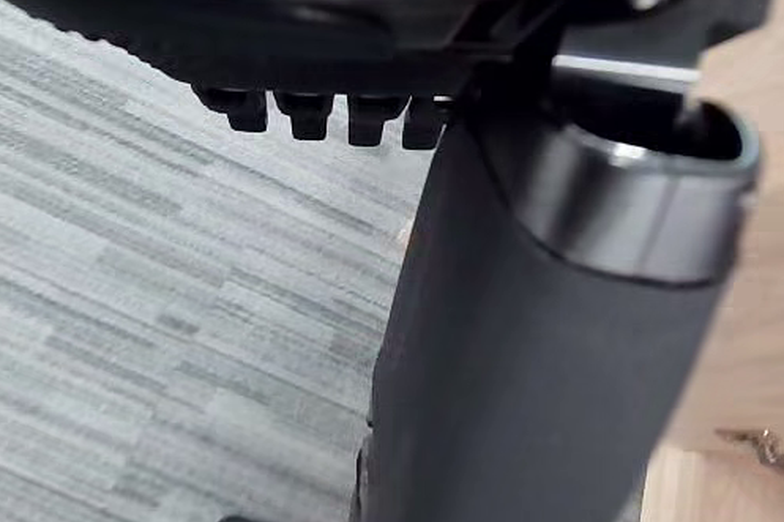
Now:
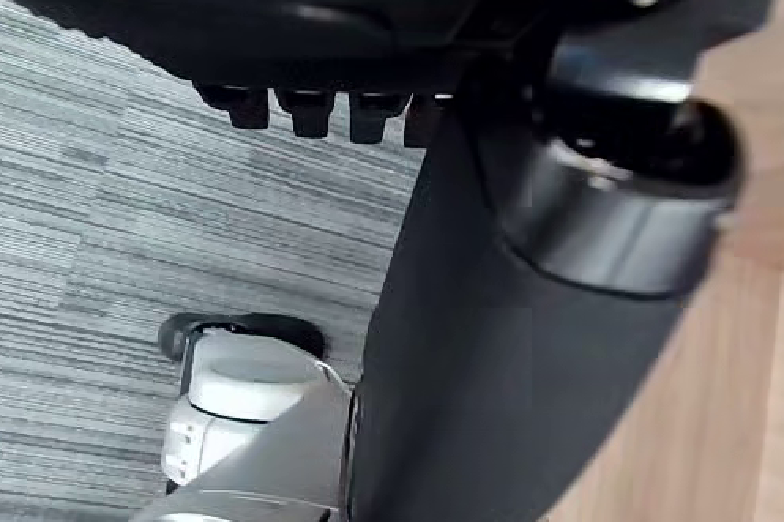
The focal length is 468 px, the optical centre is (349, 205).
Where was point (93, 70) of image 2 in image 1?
[205, 242]
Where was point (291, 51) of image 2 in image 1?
on the gripper
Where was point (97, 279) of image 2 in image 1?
[157, 462]
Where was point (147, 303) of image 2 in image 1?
[202, 498]
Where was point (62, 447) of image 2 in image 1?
out of view
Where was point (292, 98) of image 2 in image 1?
on the gripper
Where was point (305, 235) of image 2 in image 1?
hidden
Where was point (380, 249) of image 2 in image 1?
hidden
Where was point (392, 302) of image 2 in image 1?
on the gripper
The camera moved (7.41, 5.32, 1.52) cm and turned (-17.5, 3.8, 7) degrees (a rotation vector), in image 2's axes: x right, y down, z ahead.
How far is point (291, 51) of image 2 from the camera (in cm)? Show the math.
Match in image 1: it moves with the camera, so can't triangulate
Estimated depth ≈ 6.2 cm
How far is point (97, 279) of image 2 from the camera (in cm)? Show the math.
Match in image 1: (157, 462)
Lens distortion: small
Corrected for the turn = (157, 462) rotated by (17.5, -3.8, -7) degrees = (166, 323)
Shift in x = 166 - 97 = 69 px
Pixels from centre = 166 - 349 = -183 px
Depth = (focal length × move right - pixels from centre × move ahead) / shift = (468 × 7.41 - (-183) × 1.52) / 69 = (3467.88 - (-278.16)) / 69 = 3746.04 / 69 = 54.3 cm
